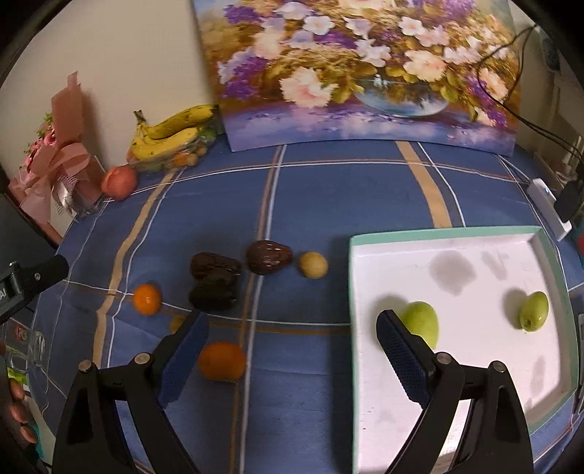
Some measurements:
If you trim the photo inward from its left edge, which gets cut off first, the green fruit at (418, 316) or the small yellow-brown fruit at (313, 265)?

The small yellow-brown fruit

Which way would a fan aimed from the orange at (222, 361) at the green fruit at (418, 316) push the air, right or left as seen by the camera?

Right

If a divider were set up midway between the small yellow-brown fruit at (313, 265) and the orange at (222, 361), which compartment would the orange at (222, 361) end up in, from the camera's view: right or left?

Left

